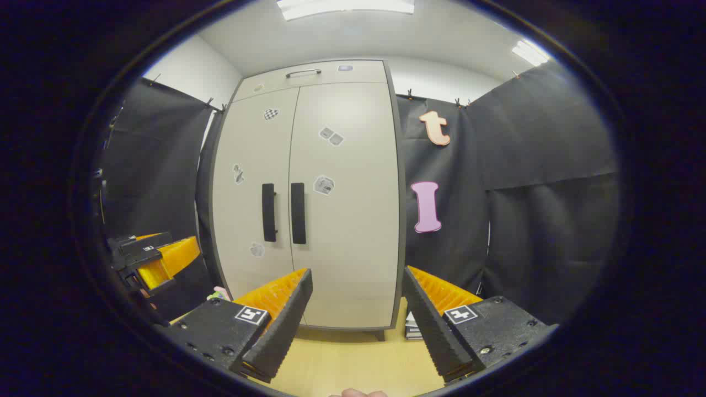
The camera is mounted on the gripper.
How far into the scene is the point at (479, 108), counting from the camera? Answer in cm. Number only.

81.6

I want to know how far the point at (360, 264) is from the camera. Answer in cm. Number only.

39.5

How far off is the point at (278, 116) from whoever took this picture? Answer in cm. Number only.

39.5

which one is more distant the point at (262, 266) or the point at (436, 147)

point at (436, 147)

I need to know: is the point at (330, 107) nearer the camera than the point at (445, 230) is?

yes

